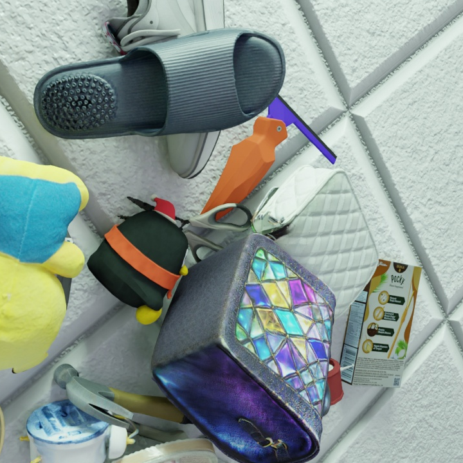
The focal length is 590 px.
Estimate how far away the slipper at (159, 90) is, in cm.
58.8
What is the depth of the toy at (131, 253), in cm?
65.1
